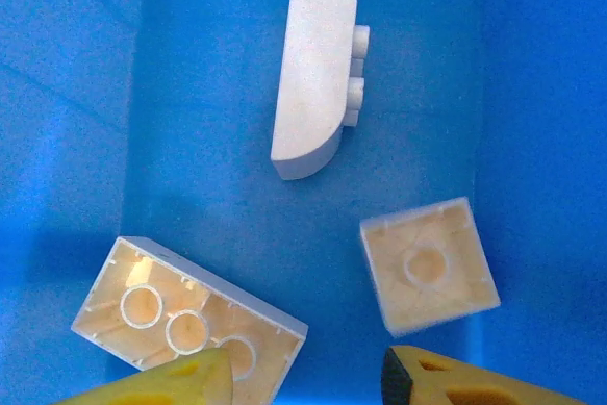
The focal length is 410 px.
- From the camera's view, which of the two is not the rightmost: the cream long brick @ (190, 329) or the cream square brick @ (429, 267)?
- the cream long brick
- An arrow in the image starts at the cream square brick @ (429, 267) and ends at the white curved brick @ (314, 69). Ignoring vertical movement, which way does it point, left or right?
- left
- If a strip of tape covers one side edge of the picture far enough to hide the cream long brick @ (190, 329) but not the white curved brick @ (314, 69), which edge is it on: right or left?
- left
